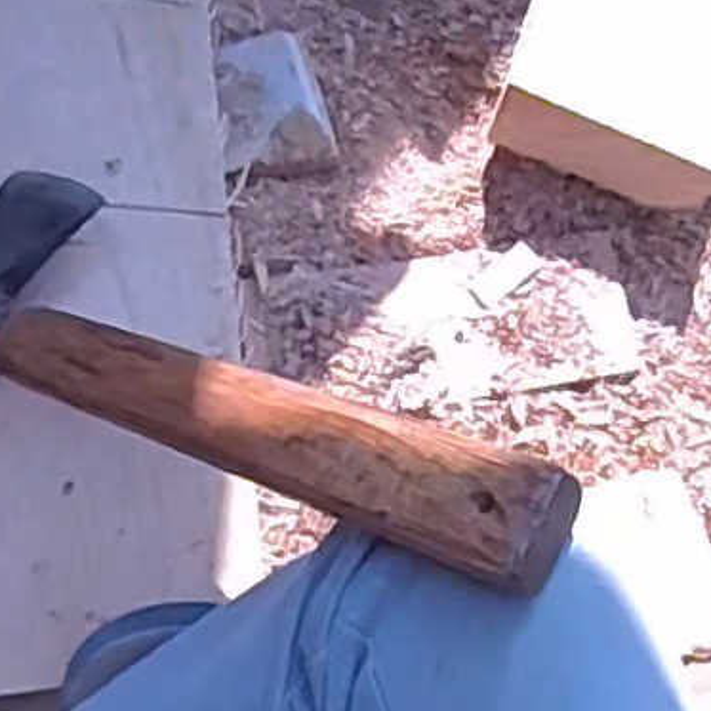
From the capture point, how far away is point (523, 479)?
1.118 ft

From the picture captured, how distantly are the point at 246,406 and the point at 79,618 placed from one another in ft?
0.540

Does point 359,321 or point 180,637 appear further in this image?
point 359,321

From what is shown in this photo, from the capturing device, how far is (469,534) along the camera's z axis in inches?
13.45

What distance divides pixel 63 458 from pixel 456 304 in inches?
8.16

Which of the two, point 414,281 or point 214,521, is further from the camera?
point 414,281

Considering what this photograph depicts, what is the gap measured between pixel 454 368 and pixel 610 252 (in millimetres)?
112

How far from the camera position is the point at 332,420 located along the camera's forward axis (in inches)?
14.90

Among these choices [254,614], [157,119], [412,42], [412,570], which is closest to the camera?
[412,570]

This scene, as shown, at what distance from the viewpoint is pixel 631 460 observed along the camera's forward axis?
0.566m

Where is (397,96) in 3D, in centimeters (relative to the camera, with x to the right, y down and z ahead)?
(2.4, -14.7, 62.6)

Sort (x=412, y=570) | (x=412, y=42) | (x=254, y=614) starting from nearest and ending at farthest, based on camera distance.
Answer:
(x=412, y=570) → (x=254, y=614) → (x=412, y=42)

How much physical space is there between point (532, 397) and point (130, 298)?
0.673 ft

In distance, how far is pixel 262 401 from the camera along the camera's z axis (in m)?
0.398

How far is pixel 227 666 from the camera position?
414 millimetres

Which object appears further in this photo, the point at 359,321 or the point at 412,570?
the point at 359,321

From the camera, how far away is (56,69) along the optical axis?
1.883ft

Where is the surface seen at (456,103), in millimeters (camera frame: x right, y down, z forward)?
(58, -144, 629)

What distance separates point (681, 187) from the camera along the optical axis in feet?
1.810

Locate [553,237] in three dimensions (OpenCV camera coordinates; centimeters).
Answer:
(10.7, -6.4, 59.2)

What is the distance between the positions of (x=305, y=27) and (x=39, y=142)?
16.3cm

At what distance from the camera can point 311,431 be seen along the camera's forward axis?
1.251 feet

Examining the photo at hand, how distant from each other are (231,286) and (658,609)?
254mm
